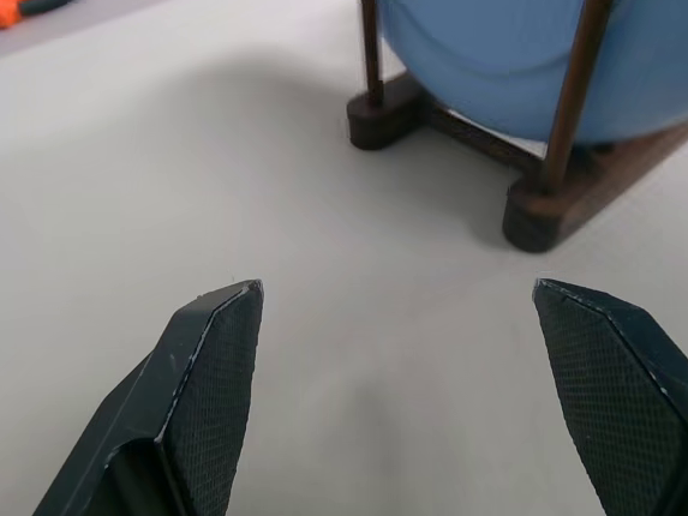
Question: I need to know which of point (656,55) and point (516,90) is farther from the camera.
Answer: Point (516,90).

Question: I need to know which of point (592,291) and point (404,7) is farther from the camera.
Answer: Point (404,7).

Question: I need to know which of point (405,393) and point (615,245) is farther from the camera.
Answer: Point (615,245).

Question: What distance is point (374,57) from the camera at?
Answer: 21.7 cm.

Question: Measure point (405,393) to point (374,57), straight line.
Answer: 15.4 cm.

